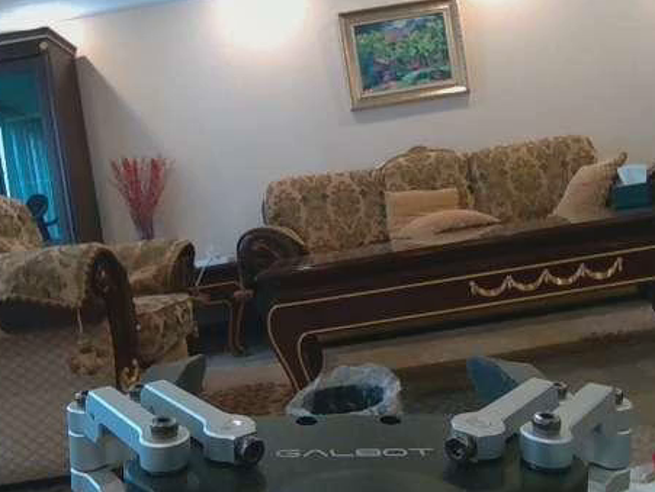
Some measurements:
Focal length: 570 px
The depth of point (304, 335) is 1.705m.
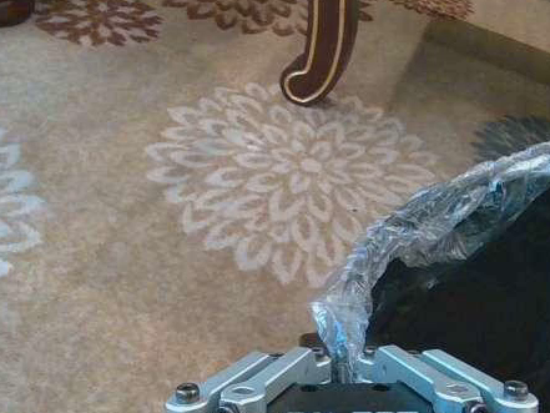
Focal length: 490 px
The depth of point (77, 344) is 0.479m.
